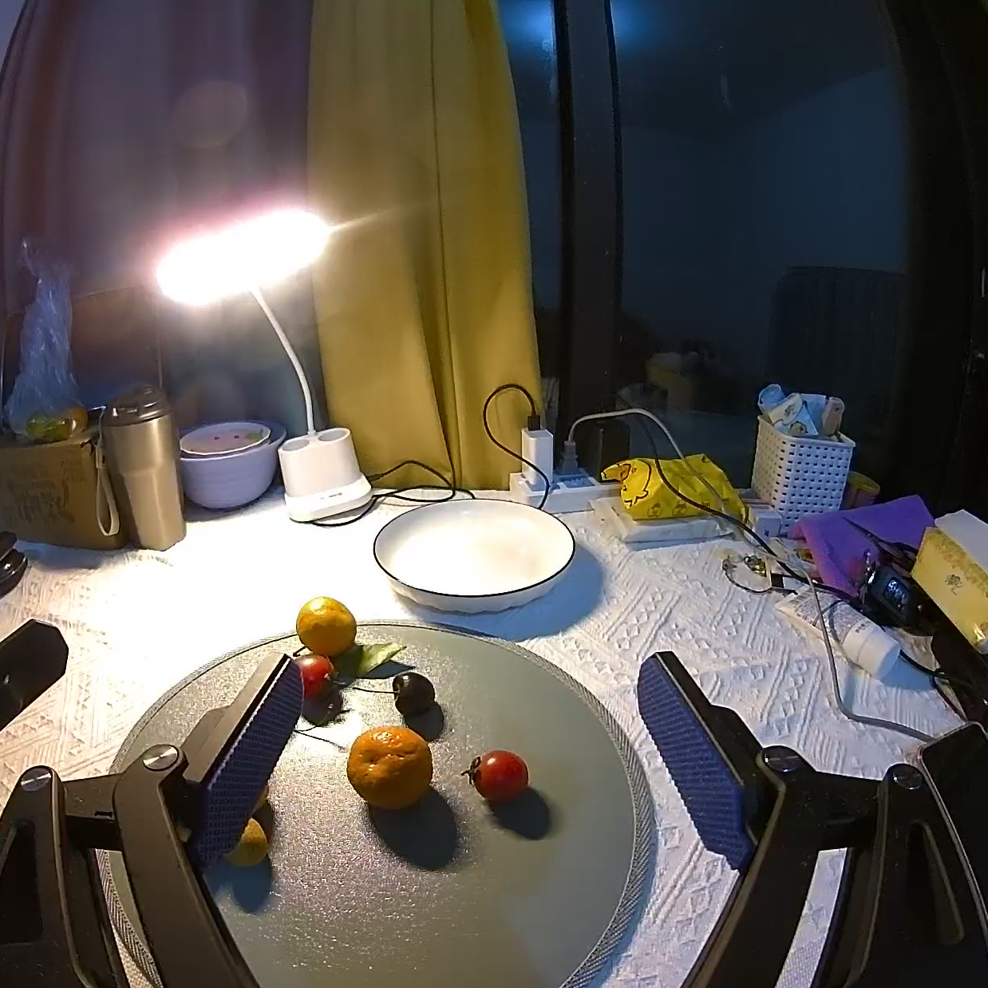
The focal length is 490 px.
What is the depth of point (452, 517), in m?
0.508
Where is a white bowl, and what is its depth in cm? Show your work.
Pixel: (456, 556)
Endpoints: (377, 562), (574, 549)
Size in the image = √((574 - 377)² + (562 - 549)²) = 197 px
True size ≈ 17.5 cm
Distance = focal length · true size / size in the image = 490 · 17.5 / 197 = 43.5 cm
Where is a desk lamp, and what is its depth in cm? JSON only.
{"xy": [266, 250], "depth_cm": 37.0}
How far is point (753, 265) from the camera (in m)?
0.541
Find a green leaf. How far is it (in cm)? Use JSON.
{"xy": [358, 661], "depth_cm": 33.0}
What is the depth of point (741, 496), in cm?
50.7
